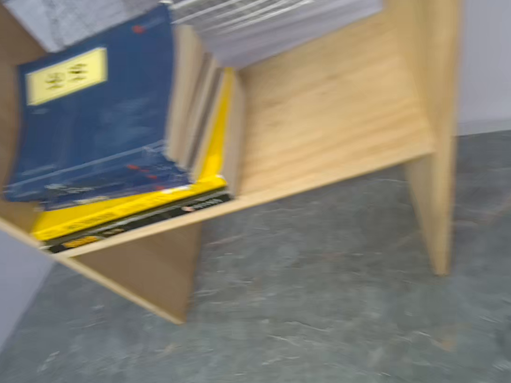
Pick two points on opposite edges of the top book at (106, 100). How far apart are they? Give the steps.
Real size ≈ 14.8 cm
Opposite edges: (99, 33), (117, 194)
Apparent size = √((117 − 99)² + (194 − 33)²) = 162 px
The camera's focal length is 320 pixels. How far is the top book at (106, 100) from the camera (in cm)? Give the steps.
Distance from the camera = focal length × real size ÷ apparent size = 320 × 14.8 ÷ 162 = 29.2 cm
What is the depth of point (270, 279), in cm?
47.8
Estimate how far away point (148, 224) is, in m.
0.293
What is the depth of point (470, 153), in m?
0.472
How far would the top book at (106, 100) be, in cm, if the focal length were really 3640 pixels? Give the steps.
Distance from the camera = focal length × real size ÷ apparent size = 3640 × 14.8 ÷ 162 = 332.5 cm
